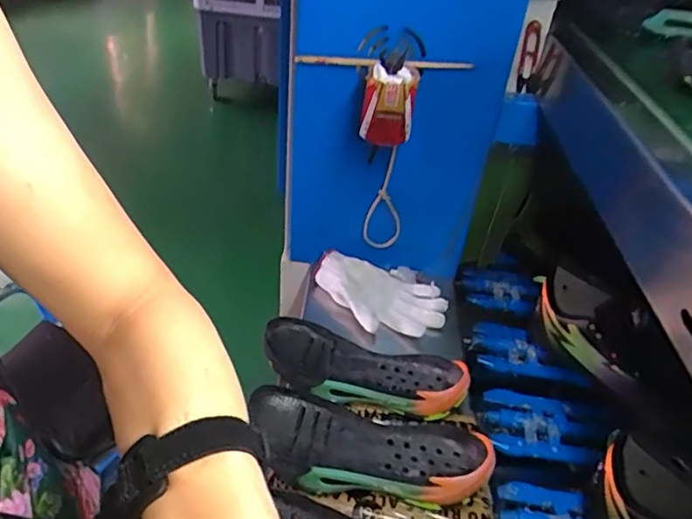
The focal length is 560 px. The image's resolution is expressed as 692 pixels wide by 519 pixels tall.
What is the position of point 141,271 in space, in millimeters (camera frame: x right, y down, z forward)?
(-119, 7, 316)

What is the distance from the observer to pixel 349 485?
59.2 centimetres

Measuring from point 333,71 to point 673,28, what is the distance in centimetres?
42.7

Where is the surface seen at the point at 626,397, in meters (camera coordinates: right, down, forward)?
(0.359, 0.177, 0.745)

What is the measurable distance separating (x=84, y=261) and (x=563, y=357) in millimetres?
706

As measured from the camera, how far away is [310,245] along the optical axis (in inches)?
36.39

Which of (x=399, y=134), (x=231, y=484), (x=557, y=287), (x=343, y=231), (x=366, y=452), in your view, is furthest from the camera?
(x=343, y=231)

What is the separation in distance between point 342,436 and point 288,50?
52.5 cm

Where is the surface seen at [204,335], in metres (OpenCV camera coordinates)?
(-0.083, 0.044, 0.319)

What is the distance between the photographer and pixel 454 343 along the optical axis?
83.9 cm

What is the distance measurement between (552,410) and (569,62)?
43.9cm

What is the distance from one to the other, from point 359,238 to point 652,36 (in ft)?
1.577

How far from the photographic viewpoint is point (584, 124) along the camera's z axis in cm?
61.1

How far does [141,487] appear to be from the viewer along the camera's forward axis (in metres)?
0.251

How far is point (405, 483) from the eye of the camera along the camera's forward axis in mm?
589

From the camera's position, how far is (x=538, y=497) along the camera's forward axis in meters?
0.666

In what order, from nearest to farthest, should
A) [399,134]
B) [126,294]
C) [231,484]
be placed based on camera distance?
[231,484], [126,294], [399,134]

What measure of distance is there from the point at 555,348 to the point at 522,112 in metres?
0.334

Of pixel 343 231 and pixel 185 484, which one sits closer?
pixel 185 484

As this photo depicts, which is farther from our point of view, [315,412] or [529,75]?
[529,75]

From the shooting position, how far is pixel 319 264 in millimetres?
862

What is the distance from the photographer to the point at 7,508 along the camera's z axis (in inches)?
12.11

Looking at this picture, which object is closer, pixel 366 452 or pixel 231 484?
pixel 231 484
